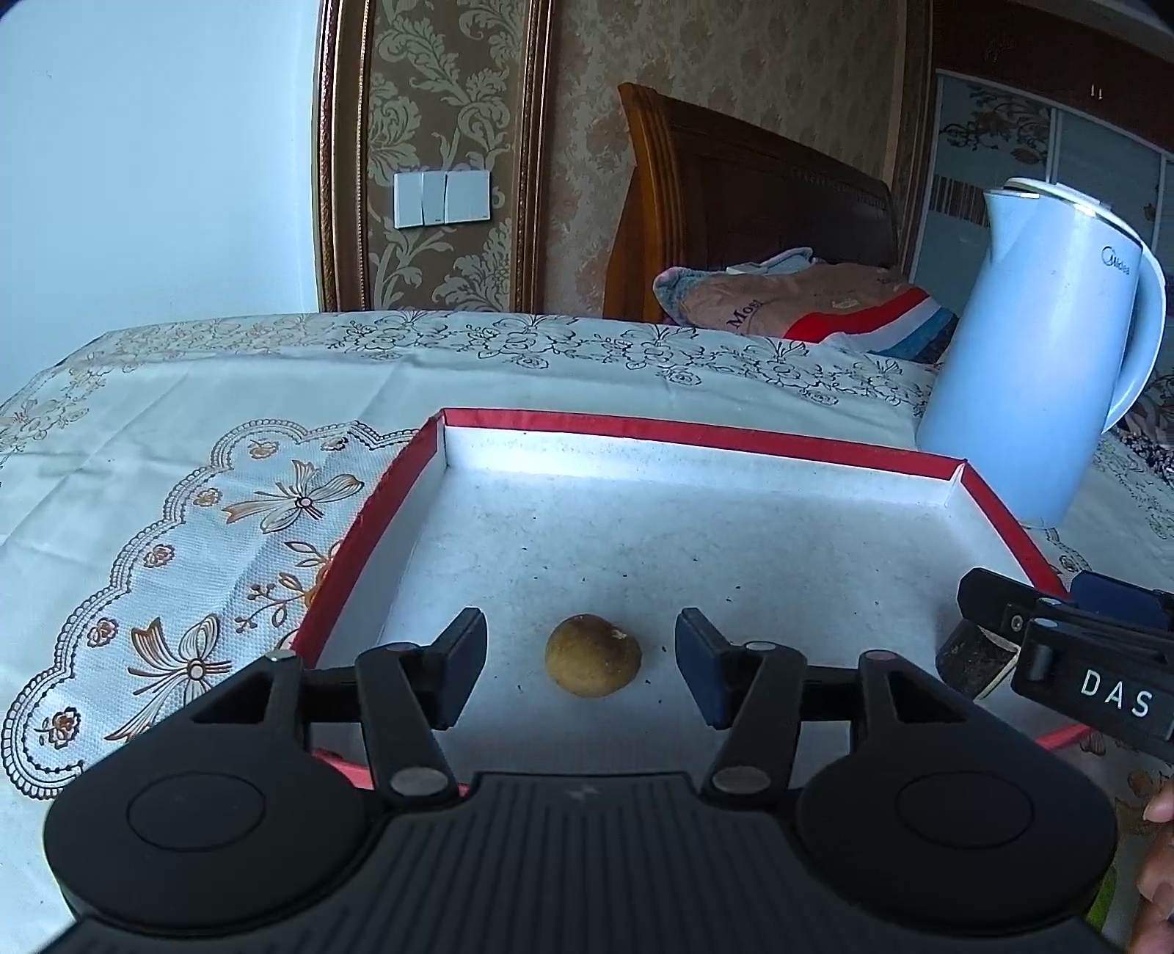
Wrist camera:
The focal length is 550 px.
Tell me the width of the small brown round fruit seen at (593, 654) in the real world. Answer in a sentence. Side to side, the width of the small brown round fruit seen at (593, 654) is about 31 millimetres.
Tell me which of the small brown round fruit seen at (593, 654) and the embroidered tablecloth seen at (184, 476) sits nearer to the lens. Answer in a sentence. Looking at the small brown round fruit seen at (593, 654) and the embroidered tablecloth seen at (184, 476), what sits nearer the lens is the small brown round fruit.
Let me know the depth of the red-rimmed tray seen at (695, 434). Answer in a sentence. The camera sees the red-rimmed tray seen at (695, 434) at a depth of 281 millimetres.
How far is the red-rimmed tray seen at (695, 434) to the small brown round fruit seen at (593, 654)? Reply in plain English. Straight-line distance, the red-rimmed tray seen at (695, 434) to the small brown round fruit seen at (593, 654): 148 millimetres.
